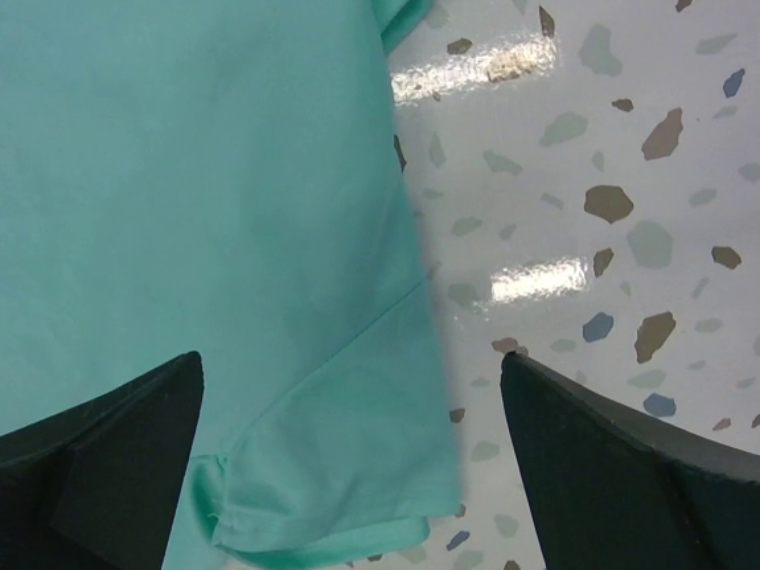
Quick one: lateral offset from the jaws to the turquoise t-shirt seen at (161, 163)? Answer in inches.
Left by 3.6 inches
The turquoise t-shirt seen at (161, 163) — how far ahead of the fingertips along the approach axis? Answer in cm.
12.8 centimeters
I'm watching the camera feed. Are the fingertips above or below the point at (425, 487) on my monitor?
Above
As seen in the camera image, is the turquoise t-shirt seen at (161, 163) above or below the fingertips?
Above
